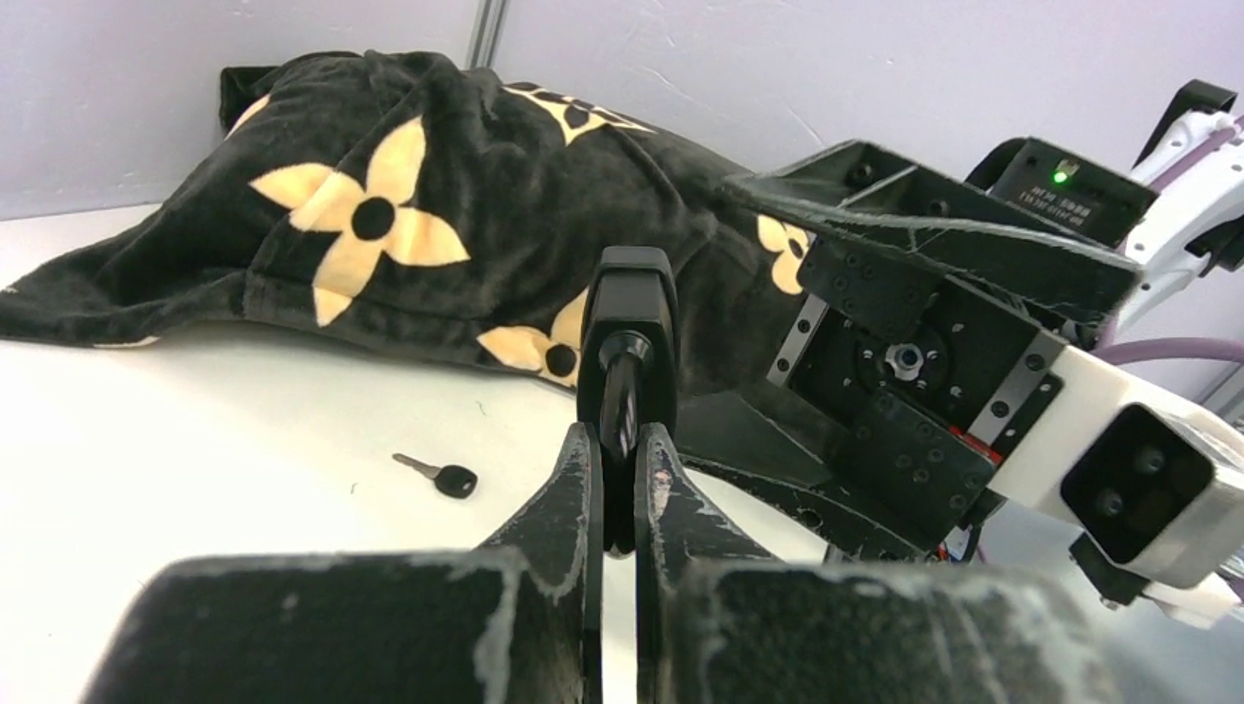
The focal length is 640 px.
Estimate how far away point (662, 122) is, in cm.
86.0
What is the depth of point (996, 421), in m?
0.22
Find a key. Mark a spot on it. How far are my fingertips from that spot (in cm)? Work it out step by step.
Where the fingertips would meet: at (623, 433), depth ≈ 14.9 cm
Key: at (455, 480), depth ≈ 45.8 cm
Ahead = object depth - fingertip depth = 45.8 - 14.9 = 30.9 cm
Right of the fingertips ≈ -12.6 cm
Down from the fingertips ≈ 7.3 cm
Straight-line distance = sqrt(ahead^2 + right^2 + down^2) = sqrt(30.9^2 + (-12.6)^2 + 7.3^2) = 34.2 cm
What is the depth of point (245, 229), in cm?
45.9
